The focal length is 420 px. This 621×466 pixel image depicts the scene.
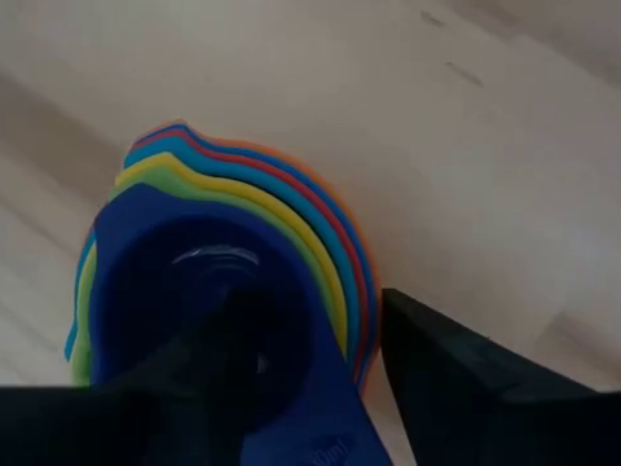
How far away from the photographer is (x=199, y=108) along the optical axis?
5.90 inches

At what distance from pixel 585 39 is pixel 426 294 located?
94 millimetres

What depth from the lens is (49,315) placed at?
0.163 metres

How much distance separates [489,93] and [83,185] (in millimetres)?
149

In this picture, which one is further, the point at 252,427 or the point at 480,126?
the point at 480,126

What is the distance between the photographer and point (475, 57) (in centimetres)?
13.8

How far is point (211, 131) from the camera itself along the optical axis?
15.0 centimetres

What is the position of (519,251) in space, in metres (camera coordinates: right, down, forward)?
(0.068, 0.006, 0.141)

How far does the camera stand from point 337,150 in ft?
0.476

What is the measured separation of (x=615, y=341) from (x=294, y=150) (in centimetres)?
12.2

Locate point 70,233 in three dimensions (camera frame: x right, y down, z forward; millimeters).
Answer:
(-94, 0, 159)

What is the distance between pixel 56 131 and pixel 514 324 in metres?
0.181

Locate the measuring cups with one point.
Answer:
(223, 260)

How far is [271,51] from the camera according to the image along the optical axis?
14.6cm

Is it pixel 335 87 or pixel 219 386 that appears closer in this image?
pixel 219 386

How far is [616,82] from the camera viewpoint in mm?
134

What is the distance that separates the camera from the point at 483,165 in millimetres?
140

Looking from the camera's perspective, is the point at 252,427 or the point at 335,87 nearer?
the point at 252,427
